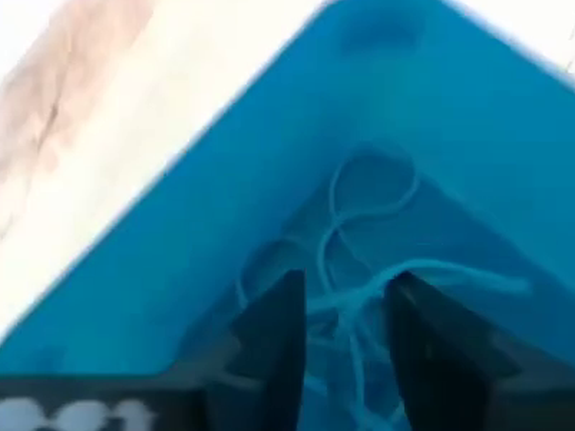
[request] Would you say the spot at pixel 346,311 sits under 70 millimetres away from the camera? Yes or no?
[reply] no
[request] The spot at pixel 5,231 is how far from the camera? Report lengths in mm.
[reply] 169 millimetres
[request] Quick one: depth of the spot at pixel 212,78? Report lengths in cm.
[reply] 17.4 centimetres
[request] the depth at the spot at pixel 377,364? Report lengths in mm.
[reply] 139 millimetres
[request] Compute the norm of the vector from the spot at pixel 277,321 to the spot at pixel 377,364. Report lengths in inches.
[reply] 2.9 inches
